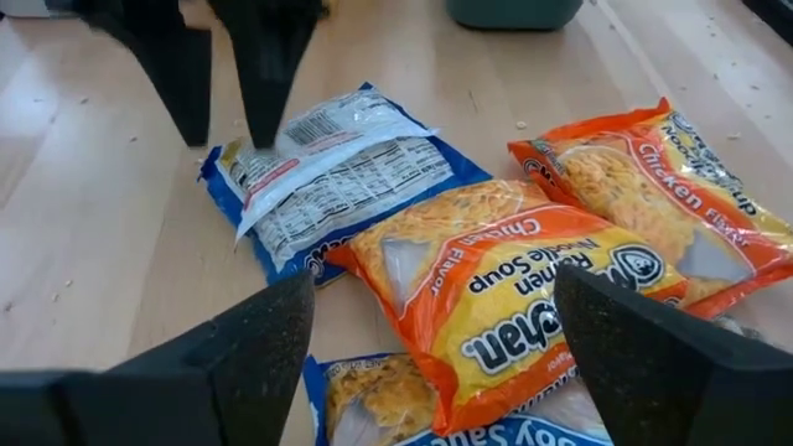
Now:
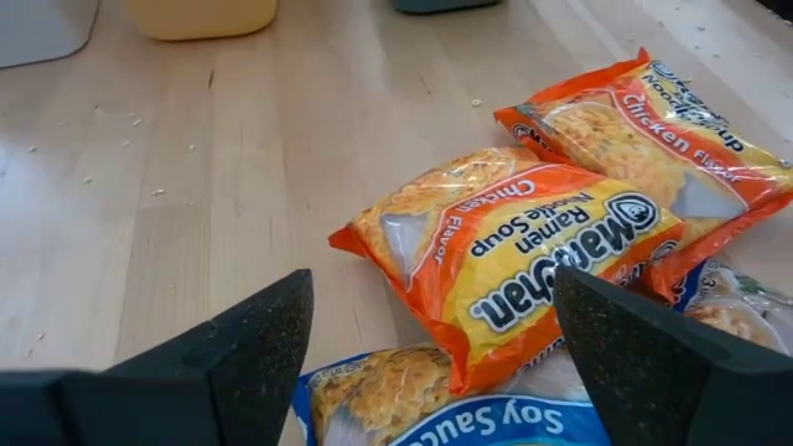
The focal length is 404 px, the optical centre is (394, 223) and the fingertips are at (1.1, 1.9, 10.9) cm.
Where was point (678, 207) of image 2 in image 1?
[684, 265]
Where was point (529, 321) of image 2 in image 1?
[522, 366]
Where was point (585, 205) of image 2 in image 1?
[590, 251]
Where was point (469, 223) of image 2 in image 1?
[470, 257]
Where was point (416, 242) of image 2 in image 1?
[415, 270]
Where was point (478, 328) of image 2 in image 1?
[469, 368]
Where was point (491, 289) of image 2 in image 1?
[485, 328]
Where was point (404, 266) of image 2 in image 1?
[399, 293]
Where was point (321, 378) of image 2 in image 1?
[340, 369]
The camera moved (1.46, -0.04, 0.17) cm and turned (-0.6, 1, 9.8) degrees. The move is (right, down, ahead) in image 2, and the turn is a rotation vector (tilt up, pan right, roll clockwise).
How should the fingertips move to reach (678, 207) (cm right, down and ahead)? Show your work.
Match in image 1: (684, 265)
Lens distortion: small
Without the rotation = (684, 265) rotated by (0.6, -1, -9.8) degrees = (676, 212)
Shift in y = 212 - 207 = 5 px, too small to triangulate
Depth by eye ≈ 20.1 cm
Right of the camera ≈ 14.3 cm
Down from the camera ≈ -0.8 cm
From the fingertips = (right, down, depth) - fingertips = (14.3, -0.8, 20.1) - (1.1, 1.9, 10.9) = (13.2, -2.7, 9.2) cm
Between the fingers? no
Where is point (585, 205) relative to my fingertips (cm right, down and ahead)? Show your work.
Match in image 1: (590, 251)
Lens distortion: small
Without the rotation = (590, 251) rotated by (0.6, -1, -9.8) degrees = (583, 214)
Shift in y = 214 - 205 = 9 px, too small to triangulate
Depth by eye ≈ 17.2 cm
Right of the camera = (x - centre x) * depth / focal length = (585 - 394) * 17.2 / 404 = 8.1 cm
Down from the camera = (y - centre y) * depth / focal length = (205 - 223) * 17.2 / 404 = -0.8 cm
From the fingertips = (right, down, depth) - fingertips = (8.1, -0.8, 17.2) - (1.1, 1.9, 10.9) = (7.0, -2.7, 6.3) cm
Between the fingers? no
